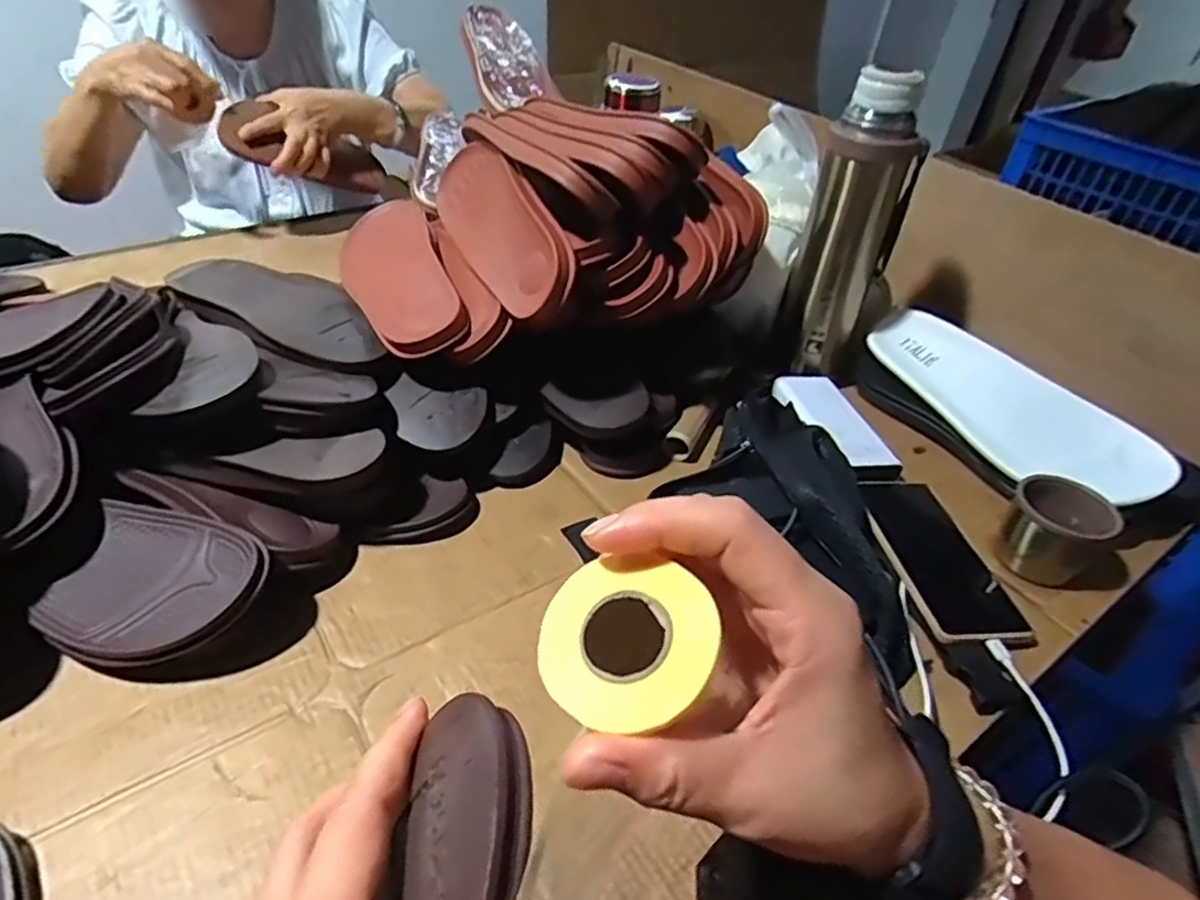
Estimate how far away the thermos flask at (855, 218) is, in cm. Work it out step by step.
Endpoints: (898, 70), (812, 373)
Physical size ≈ 31.0 cm
Size in the image = √((898 - 812)² + (373 - 70)²) = 315 px
Focal length ≈ 670 px
Depth = focal length · physical size / size in the image = 670 · 31.0 / 315 = 65.9 cm
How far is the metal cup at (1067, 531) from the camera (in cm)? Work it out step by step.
Endpoints: (1015, 491), (1121, 532)
Physical size ≈ 9.3 cm
Size in the image = √((1121 - 1015)² + (532 - 491)²) = 114 px
Depth = focal length · physical size / size in the image = 670 · 9.3 / 114 = 54.7 cm
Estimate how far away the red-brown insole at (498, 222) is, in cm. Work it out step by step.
Endpoints: (452, 160), (559, 306)
Physical size ≈ 15.7 cm
Size in the image = √((559 - 452)² + (306 - 160)²) = 181 px
Depth = focal length · physical size / size in the image = 670 · 15.7 / 181 = 58.1 cm
